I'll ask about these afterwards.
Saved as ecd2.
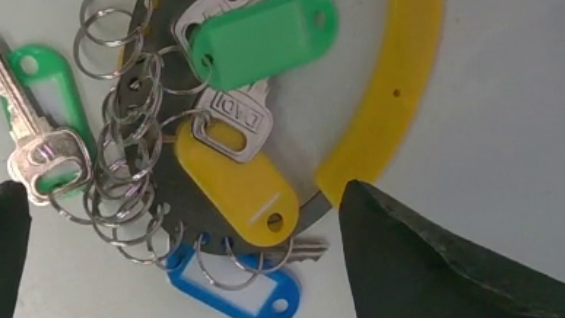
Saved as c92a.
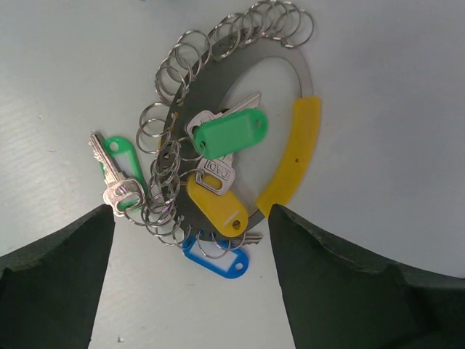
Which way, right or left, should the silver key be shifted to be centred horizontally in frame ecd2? Right
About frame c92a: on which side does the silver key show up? Left
